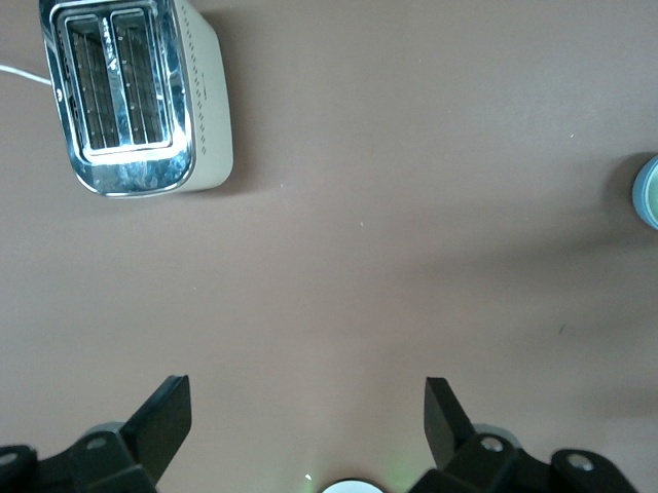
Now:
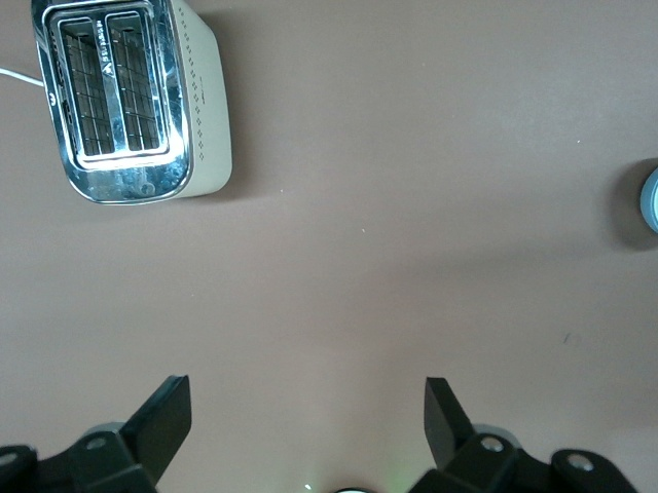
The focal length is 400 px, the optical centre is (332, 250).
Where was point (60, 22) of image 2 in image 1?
[66, 20]
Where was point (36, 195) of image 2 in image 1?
[42, 191]
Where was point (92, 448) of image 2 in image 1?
on the gripper
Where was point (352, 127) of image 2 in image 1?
[350, 123]
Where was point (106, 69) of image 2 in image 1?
[111, 65]
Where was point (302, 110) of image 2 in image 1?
[302, 106]
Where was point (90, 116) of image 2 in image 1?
[96, 112]
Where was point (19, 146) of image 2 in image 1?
[25, 142]
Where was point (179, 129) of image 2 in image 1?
[182, 124]
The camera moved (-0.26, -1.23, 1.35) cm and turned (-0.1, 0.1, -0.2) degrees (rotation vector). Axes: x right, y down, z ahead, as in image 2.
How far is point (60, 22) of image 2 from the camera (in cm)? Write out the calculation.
Same point in image 1: (66, 20)
Lens distortion: small
With the camera's turn undone = (66, 20) rotated by (0.1, -0.1, 0.2) degrees = (66, 18)
Shift in x = 66 - 60 = 6 px, too small to triangulate
Depth ≈ 42.9 cm
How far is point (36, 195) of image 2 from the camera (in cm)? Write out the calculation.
Same point in image 1: (42, 191)
Lens distortion: small
With the camera's turn undone = (42, 191) rotated by (0.1, -0.1, 0.2) degrees = (41, 189)
Shift in y = 189 - 195 = -6 px, too small to triangulate
Depth ≈ 63.4 cm
